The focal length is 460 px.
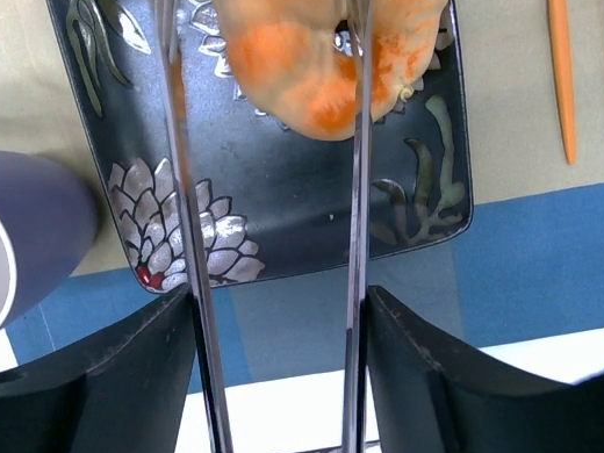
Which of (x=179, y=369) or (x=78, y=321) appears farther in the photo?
(x=78, y=321)

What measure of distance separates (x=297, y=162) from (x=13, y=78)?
0.540 ft

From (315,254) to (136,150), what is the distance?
115mm

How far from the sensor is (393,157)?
0.25 m

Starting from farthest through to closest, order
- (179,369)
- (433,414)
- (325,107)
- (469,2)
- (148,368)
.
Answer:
(469,2)
(325,107)
(179,369)
(148,368)
(433,414)

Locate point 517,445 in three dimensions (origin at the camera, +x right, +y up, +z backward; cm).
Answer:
(2.4, -2.5, -5.0)

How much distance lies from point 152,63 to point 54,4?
0.05 meters

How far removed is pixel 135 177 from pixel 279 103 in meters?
0.09

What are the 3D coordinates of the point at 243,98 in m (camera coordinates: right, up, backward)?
(-0.032, 0.069, -0.247)

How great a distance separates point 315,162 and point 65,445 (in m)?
0.20

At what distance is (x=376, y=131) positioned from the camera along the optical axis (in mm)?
246

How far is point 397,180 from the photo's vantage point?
0.25 metres

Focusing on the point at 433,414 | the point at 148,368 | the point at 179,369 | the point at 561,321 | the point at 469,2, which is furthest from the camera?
the point at 561,321

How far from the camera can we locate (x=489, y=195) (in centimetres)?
26.6

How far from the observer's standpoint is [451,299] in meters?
0.28

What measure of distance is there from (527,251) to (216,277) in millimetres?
187

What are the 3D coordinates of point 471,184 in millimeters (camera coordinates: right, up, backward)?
(90, 23, -243)

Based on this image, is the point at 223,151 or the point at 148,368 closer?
the point at 148,368

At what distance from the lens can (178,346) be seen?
4.91 inches

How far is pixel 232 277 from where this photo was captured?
0.26 meters

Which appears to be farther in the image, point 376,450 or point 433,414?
point 376,450

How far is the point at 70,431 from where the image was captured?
0.07 meters

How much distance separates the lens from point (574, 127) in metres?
0.26
